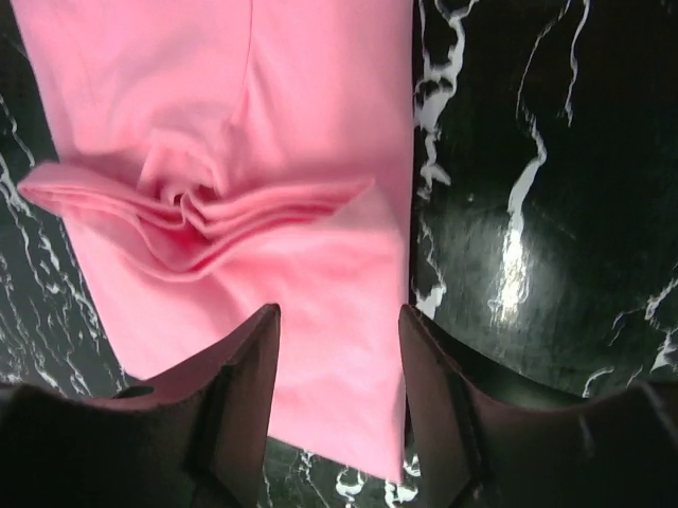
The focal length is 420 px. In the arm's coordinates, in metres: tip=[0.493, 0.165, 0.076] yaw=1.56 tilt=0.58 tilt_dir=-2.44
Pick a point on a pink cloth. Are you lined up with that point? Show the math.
Pink cloth: pixel (231, 179)
Spot straight below the gripper: (377, 264)
Error right in the image ≈ -0.074 m
Error up in the image ≈ 0.031 m
Image right, in the arm's axes = (cos(yaw), sin(yaw)) = (cos(1.56), sin(1.56)) = (0.011, 1.000)
Image up, in the arm's axes = (-sin(yaw), cos(yaw)) = (-1.000, 0.011)
Move = error right × image right + error up × image up = -0.074 × (0.011, 1.000) + 0.031 × (-1.000, 0.011) = (-0.032, -0.074) m
New position = tip + move = (0.493, 0.165) + (-0.032, -0.074) = (0.461, 0.091) m
Length of the move = √((-0.032)² + (-0.074)²) = 0.081 m
Lined up (within 0.02 m)? 0.081 ≥ 0.02, so no
